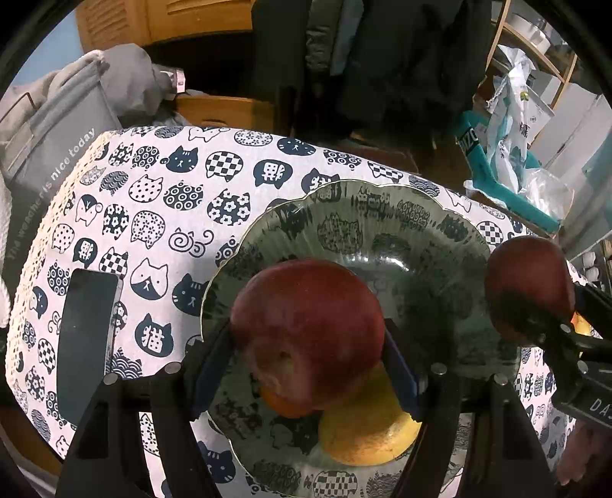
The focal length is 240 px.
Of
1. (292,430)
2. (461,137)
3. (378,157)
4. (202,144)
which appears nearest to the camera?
(292,430)

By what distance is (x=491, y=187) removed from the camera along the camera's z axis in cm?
32.1

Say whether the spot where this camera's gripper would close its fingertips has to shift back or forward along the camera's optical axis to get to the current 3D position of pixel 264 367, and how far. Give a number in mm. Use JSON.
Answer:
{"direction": "back", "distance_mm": 41}

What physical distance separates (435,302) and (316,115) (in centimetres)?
56.2

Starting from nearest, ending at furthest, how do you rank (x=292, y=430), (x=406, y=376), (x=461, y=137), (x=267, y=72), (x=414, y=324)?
(x=406, y=376)
(x=292, y=430)
(x=414, y=324)
(x=267, y=72)
(x=461, y=137)

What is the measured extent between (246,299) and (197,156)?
199 millimetres

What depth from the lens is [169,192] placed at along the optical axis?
0.664ft

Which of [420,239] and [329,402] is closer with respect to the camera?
[329,402]

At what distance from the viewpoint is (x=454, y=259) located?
0.620ft

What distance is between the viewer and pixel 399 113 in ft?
1.454

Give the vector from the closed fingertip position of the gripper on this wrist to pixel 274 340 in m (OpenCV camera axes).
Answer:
(-0.011, -0.004, -0.046)

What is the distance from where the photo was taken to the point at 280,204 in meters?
0.203

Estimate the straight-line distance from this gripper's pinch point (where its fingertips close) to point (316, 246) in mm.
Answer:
88

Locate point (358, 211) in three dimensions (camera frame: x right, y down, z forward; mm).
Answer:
(50, -44, 212)

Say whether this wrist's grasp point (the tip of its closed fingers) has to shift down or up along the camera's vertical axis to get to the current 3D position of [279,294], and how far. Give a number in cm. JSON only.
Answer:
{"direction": "up", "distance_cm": 2.1}

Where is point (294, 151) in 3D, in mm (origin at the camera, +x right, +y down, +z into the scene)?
(-10, -110, 223)

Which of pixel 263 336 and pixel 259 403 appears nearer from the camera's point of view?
pixel 263 336

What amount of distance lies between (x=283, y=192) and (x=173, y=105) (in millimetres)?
651

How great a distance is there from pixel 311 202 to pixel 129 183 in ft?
0.664

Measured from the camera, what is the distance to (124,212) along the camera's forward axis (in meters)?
0.189

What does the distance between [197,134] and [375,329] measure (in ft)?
0.869

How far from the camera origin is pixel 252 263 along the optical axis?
0.624 ft

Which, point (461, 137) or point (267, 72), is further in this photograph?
point (461, 137)

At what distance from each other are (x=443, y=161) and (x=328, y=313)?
555 mm

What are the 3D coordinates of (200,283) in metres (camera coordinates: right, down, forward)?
(-0.089, 0.021, 0.185)

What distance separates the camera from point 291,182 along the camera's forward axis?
214mm

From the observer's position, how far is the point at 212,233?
199 mm
